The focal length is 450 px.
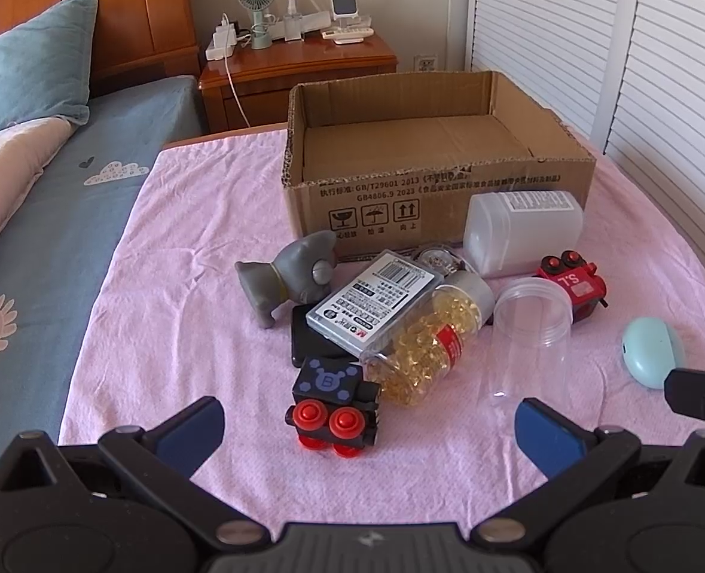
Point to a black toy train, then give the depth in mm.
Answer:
[334, 411], 244 mm

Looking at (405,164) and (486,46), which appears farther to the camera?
(486,46)

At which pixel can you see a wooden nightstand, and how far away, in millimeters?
[298, 73], 960 millimeters

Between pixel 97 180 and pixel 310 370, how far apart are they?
0.646 meters

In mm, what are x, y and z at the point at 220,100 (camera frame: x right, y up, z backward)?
(-318, 446, -973)

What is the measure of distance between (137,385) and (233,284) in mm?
115

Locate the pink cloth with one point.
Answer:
[185, 265]

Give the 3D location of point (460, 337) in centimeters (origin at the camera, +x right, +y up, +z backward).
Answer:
(6.8, -3.2, -27.4)

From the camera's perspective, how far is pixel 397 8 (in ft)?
4.037

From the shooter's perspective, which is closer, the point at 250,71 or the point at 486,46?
the point at 250,71

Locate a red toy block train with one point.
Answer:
(573, 283)

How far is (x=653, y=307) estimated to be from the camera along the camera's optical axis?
307 mm

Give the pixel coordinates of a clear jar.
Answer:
(531,343)

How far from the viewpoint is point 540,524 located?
0.058 meters

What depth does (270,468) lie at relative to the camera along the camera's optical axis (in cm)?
24.4

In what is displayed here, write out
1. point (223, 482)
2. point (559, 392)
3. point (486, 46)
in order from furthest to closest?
point (486, 46)
point (559, 392)
point (223, 482)

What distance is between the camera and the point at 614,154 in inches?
27.22

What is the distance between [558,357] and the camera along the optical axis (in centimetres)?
28.5

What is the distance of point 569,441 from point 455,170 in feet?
0.823

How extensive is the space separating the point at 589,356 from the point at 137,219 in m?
0.444

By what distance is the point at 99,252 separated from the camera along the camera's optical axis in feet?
1.784

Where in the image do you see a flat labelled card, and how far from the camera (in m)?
[376,301], 0.305 m

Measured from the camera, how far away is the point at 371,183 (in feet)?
1.028
